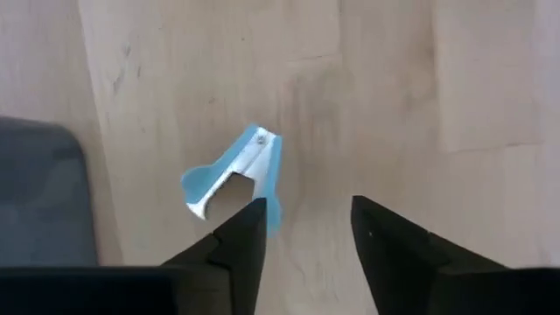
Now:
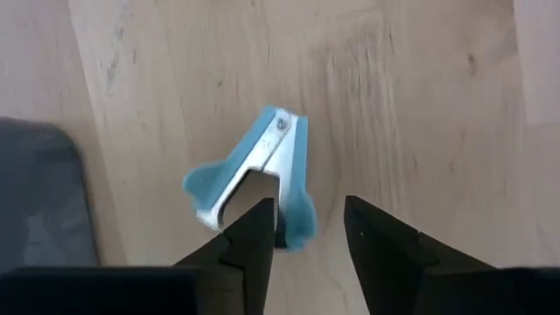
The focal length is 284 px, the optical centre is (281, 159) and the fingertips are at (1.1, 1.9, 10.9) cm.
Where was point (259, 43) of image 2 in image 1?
[246, 71]
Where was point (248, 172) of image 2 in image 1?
[232, 174]
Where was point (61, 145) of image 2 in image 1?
[67, 144]
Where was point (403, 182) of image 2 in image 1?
[351, 188]
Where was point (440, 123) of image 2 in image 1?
[382, 145]
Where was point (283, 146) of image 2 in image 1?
[261, 157]
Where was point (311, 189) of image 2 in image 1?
[281, 189]
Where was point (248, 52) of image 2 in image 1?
[236, 77]
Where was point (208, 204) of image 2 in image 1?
[197, 198]
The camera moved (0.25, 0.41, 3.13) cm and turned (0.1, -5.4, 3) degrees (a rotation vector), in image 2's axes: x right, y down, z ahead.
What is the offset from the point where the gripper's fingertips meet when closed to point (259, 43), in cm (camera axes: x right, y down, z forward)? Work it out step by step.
Match in image 1: (246, 71)
Lens distortion: small
Corrected for the turn = (246, 71) rotated by (-0.1, 5.4, -3) degrees = (268, 73)
Disparity in y = 73 - 43 = 30 px
Pixels from centre = 73 - 159 = -86 px
Depth = (focal length × move down - pixels from centre × move ahead) / disparity = (284 × 0.41 - (-86) × 3.13) / 30 = (116.44 - (-269.18)) / 30 = 385.62 / 30 = 12.9 cm
Right of the camera = (x - centre x) × depth / focal length = (259 - 281) × 12.9 / 284 = -1.0 cm
Down from the camera = (y - centre y) × depth / focal length = (43 - 159) × 12.9 / 284 = -5.3 cm
Offset = (right, down, depth) - fingertips = (-1.0, -5.3, 12.9) - (1.1, 1.9, 10.9) = (-2.1, -7.2, 2.0) cm
Between the fingers? no
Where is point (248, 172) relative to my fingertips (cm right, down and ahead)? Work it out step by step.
Match in image 1: (232, 174)
Lens distortion: small
Corrected for the turn = (232, 174) rotated by (-0.1, 5.4, -3) degrees = (260, 176)
Disparity in x = 260 - 248 = 12 px
Pixels from centre = 260 - 281 = -21 px
Depth = (focal length × move right - pixels from centre × move ahead) / disparity = (284 × 0.25 - (-21) × 3.13) / 12 = (71 - (-65.73)) / 12 = 136.73 / 12 = 11.4 cm
Right of the camera = (x - centre x) × depth / focal length = (248 - 281) × 11.4 / 284 = -1.3 cm
Down from the camera = (y - centre y) × depth / focal length = (172 - 159) × 11.4 / 284 = 0.5 cm
Offset = (right, down, depth) - fingertips = (-1.3, 0.5, 11.4) - (1.1, 1.9, 10.9) = (-2.4, -1.4, 0.5) cm
Between the fingers? maybe
